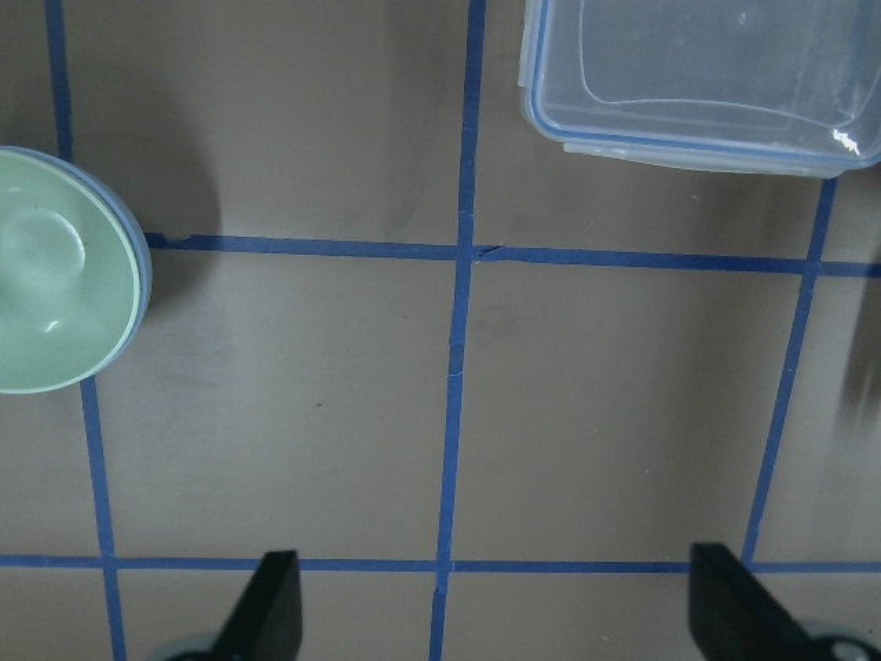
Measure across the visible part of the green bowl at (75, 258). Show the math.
Actual size ≈ 12.1 cm
Edge pixels: (75, 167), (75, 382)
Size in the image = 382 - 167 = 215 px
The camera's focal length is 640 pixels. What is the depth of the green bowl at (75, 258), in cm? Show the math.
Distance = focal length * actual size / size in the image = 640 * 12.1 / 215 = 36.0 cm
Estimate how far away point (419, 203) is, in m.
0.406
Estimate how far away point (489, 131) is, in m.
0.396
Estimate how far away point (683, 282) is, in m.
0.430
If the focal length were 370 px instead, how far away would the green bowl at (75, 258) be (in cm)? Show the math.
Distance = focal length * actual size / size in the image = 370 * 12.1 / 215 = 20.8 cm
